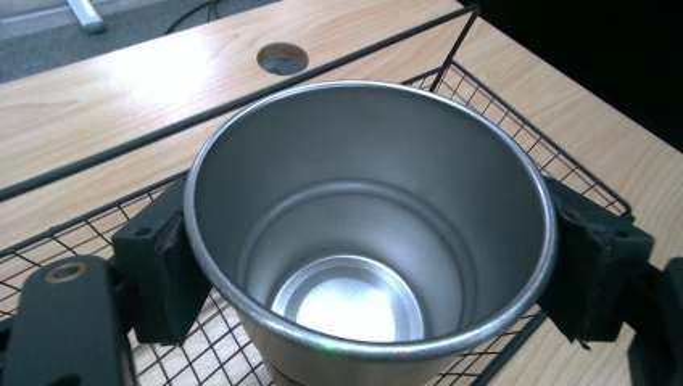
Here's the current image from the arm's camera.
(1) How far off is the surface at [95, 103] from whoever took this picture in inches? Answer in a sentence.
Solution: From the look of it, the surface at [95, 103] is 10.9 inches from the camera.
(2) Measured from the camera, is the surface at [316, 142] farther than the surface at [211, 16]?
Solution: No.
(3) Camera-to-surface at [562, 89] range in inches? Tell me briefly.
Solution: The surface at [562, 89] is at a depth of 14.5 inches.
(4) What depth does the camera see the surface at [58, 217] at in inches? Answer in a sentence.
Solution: The distance from the camera to the surface at [58, 217] is 8.8 inches.
